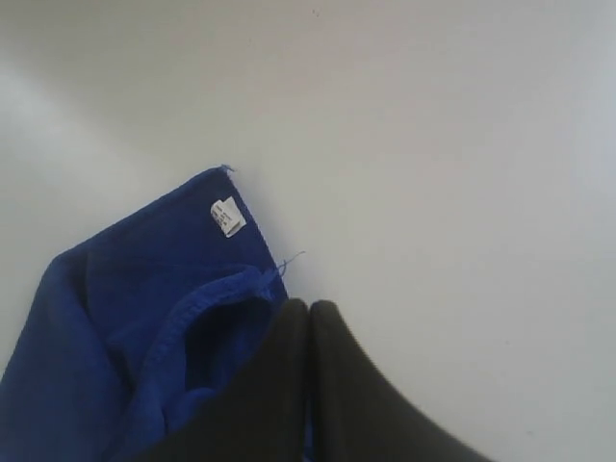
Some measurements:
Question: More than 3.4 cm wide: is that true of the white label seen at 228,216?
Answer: no

